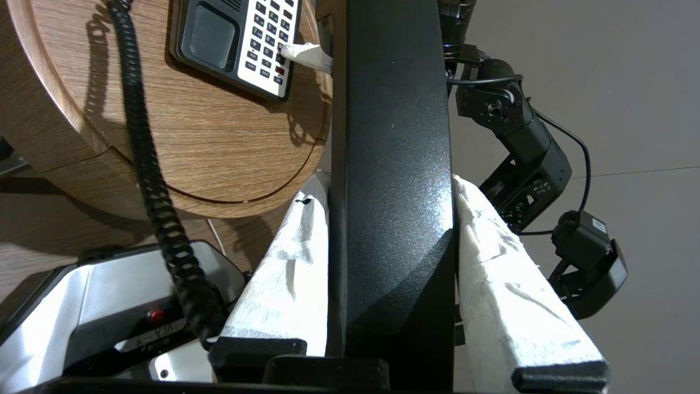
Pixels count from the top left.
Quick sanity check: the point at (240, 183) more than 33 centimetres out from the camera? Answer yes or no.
Yes
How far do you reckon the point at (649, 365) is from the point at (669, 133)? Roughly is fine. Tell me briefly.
Straight line: 49 centimetres.
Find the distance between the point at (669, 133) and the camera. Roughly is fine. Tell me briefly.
Maybe 72 centimetres.
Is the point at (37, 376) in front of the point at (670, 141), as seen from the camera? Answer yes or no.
Yes
